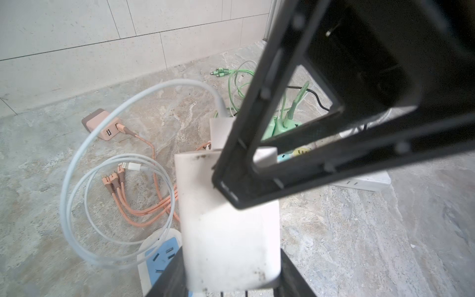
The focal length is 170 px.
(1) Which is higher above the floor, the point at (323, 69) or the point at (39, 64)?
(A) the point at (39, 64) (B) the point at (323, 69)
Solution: B
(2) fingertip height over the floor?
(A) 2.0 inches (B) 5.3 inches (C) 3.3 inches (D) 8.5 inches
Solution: B
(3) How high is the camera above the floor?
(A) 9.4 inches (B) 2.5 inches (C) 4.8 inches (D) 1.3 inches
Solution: A
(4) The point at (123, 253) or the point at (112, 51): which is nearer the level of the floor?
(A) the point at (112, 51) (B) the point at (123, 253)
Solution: B
